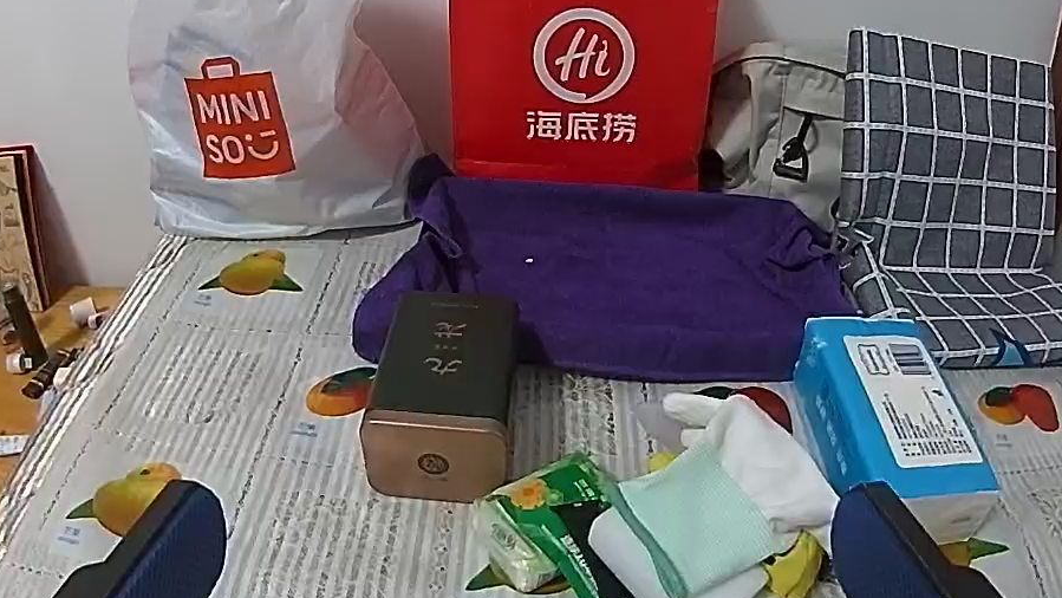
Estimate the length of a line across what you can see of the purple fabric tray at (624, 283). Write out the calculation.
Physical span ≈ 34.5 cm
Opposite edges: (401, 259), (843, 291)
Span in the image = sqrt((843 - 401)^2 + (291 - 259)^2) = 443 px
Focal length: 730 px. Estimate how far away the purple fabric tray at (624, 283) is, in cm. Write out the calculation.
Distance = focal length * physical span / span in the image = 730 * 34.5 / 443 = 56.9 cm
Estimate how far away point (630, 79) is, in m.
0.604
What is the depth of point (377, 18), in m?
0.687
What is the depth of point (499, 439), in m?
0.378
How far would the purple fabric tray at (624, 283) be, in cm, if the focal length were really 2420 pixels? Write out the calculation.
Distance = focal length * physical span / span in the image = 2420 * 34.5 / 443 = 188.5 cm
